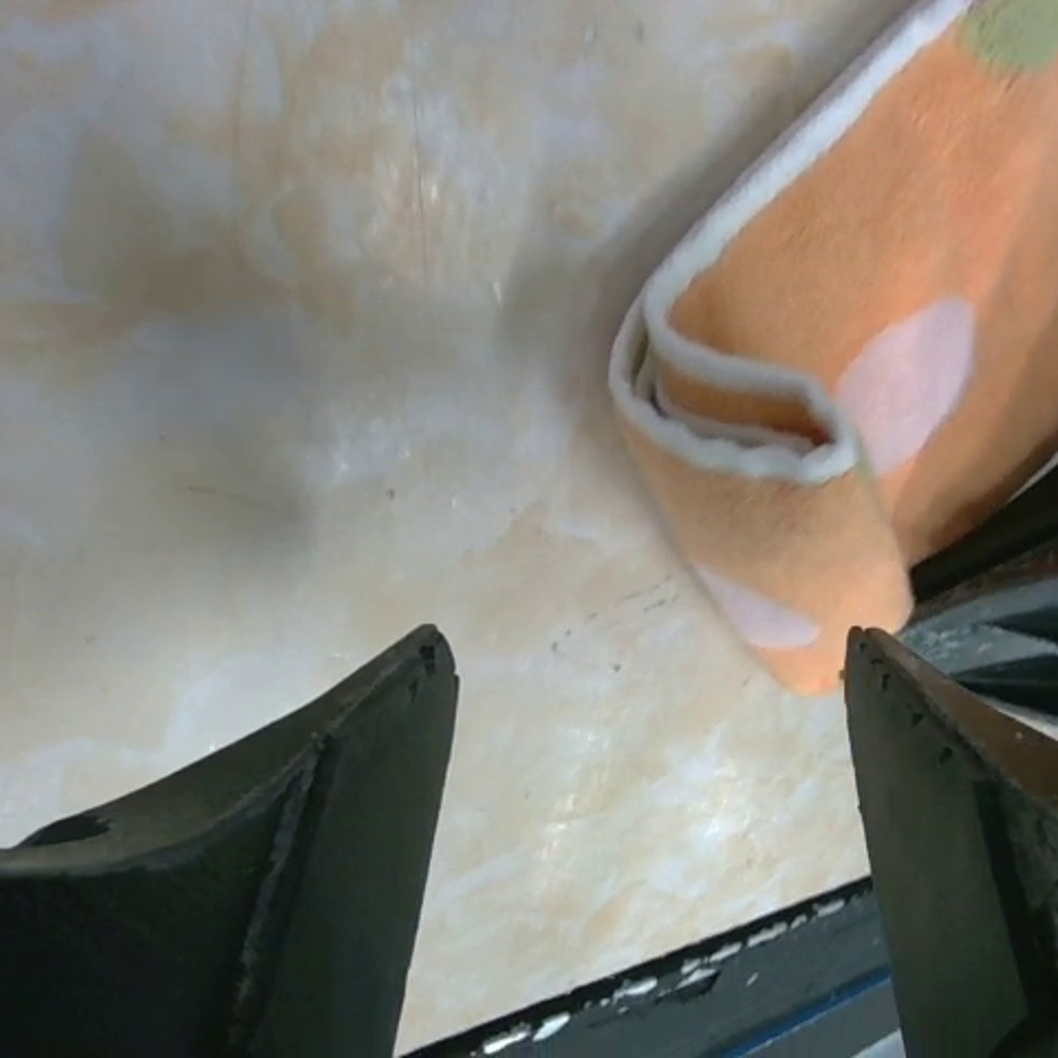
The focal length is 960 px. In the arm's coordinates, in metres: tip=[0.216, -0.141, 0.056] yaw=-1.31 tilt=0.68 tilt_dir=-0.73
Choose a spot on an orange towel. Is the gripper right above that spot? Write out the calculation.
Orange towel: pixel (856, 380)
Spot straight below the gripper: (506, 525)
Offset right in the image ≈ 0.075 m
Offset up in the image ≈ 0.019 m
Image right, in the arm's axes = (cos(yaw), sin(yaw)) = (cos(-1.31), sin(-1.31)) = (0.258, -0.966)
Image up, in the arm's axes = (-sin(yaw), cos(yaw)) = (0.966, 0.258)
Move = offset right · image right + offset up · image up = 0.075 · (0.258, -0.966) + 0.019 · (0.966, 0.258) = (0.038, -0.068) m
New position = tip + move = (0.216, -0.141) + (0.038, -0.068) = (0.254, -0.209) m
Distance to move = √(0.038² + (-0.068)²) = 0.078 m
Lined up (within 0.02 m)? 0.078 ≥ 0.02, so no
